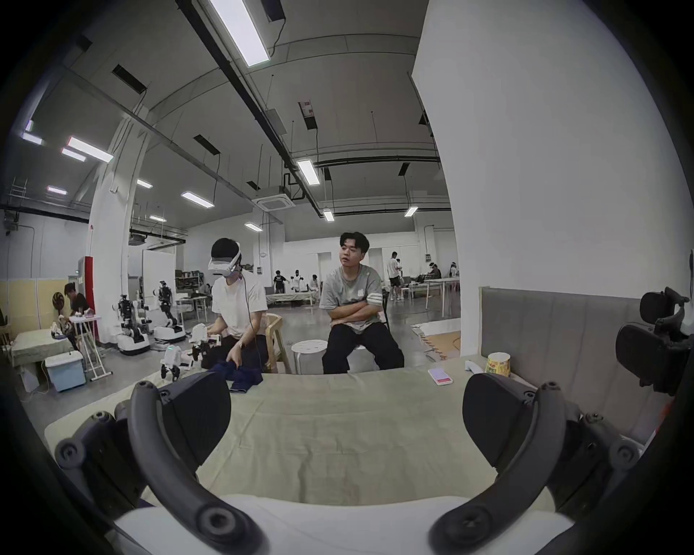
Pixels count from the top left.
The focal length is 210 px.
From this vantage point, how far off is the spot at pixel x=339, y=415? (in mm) about 622 mm
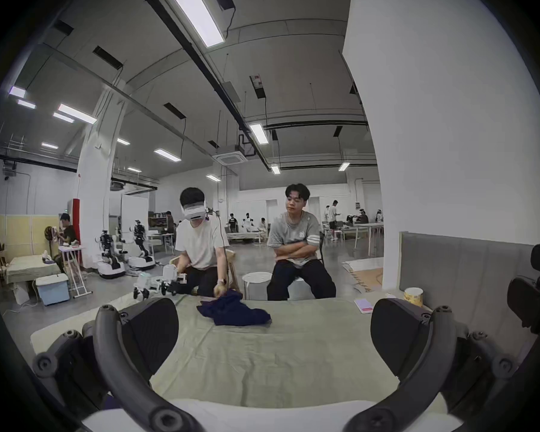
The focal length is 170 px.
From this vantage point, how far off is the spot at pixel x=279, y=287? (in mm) about 1249 mm
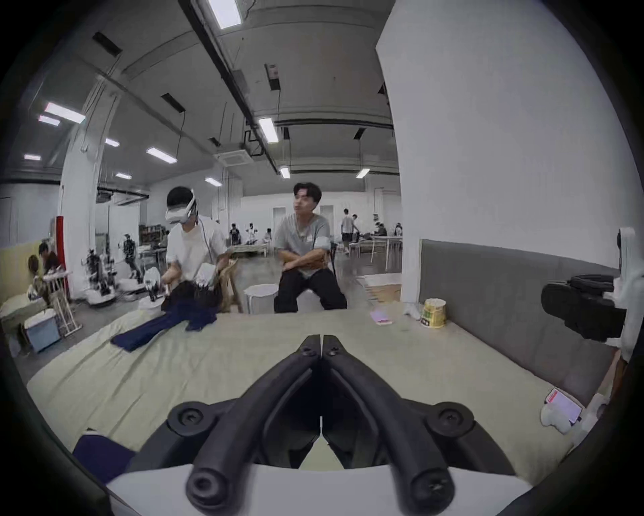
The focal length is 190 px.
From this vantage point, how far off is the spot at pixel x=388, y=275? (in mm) about 3667 mm
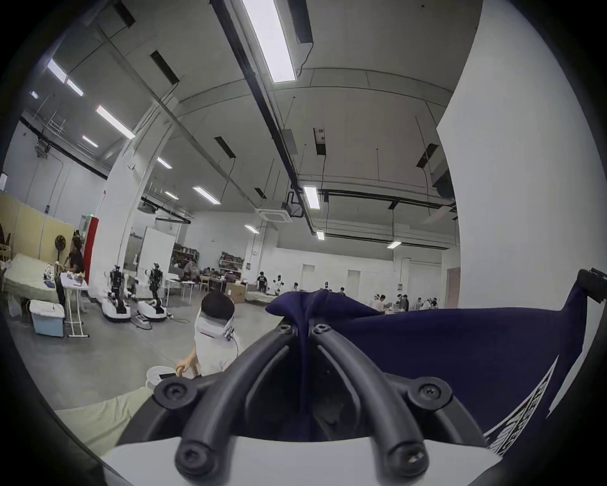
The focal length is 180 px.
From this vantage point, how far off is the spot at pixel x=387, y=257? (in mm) about 8175 mm
